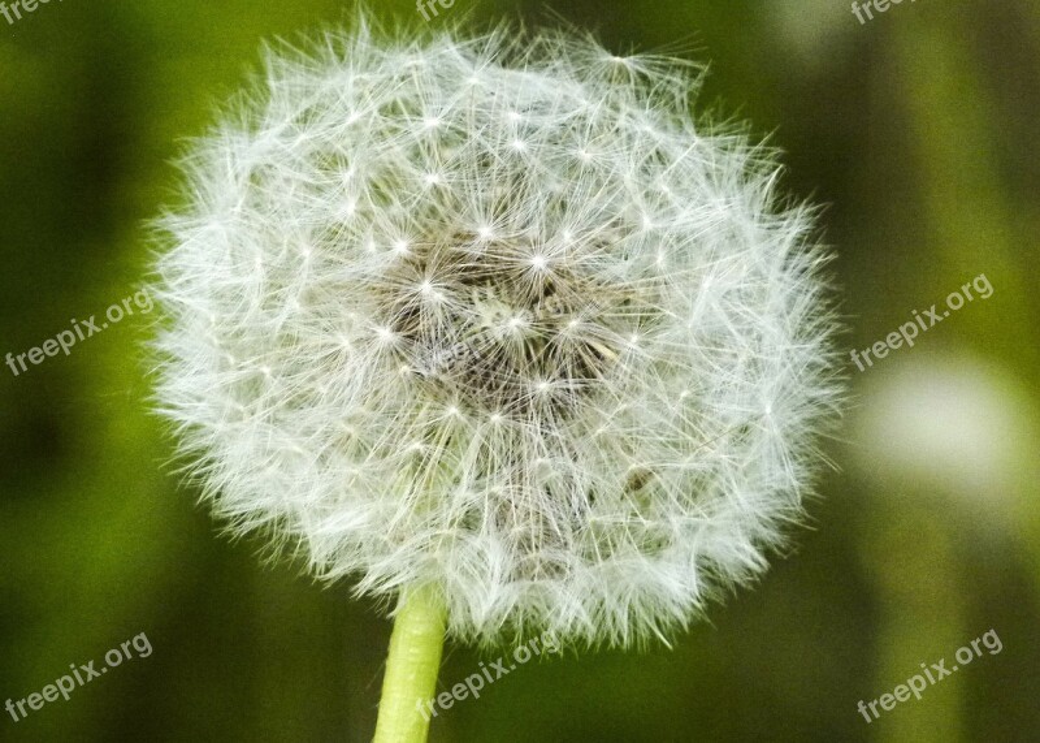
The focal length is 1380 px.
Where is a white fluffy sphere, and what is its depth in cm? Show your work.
Location: (495, 331)
Opposite edges: (189, 201), (813, 466)
Span in pixels = √((813 - 189)² + (466 - 201)²) = 678 px
True span ≈ 4.9 cm
Depth = focal length × true span / span in pixels = 1380 × 4.9 / 678 = 10.0 cm
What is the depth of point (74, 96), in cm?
13.1
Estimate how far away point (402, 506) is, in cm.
9.7
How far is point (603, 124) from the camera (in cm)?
10.2
